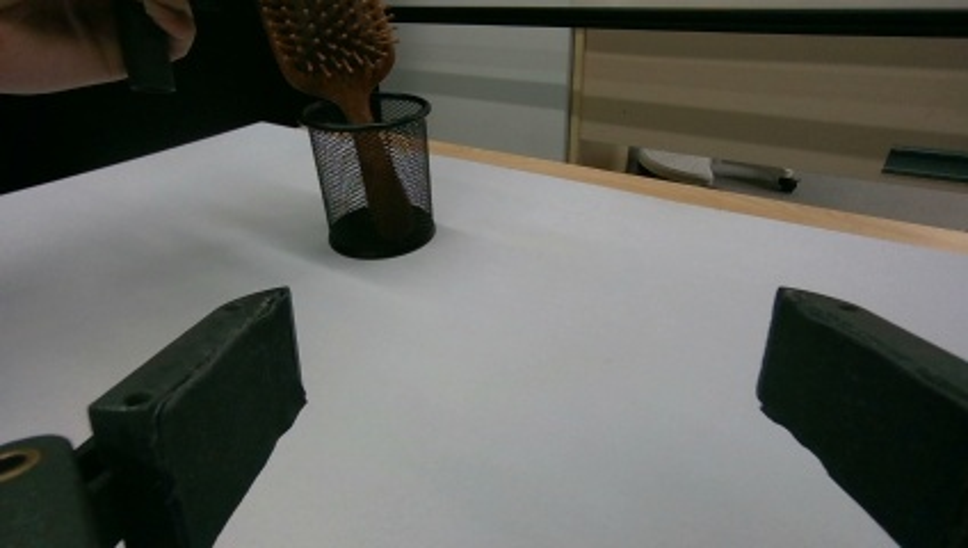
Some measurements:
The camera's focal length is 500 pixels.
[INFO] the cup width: 7.4 cm
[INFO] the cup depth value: 32.8 cm
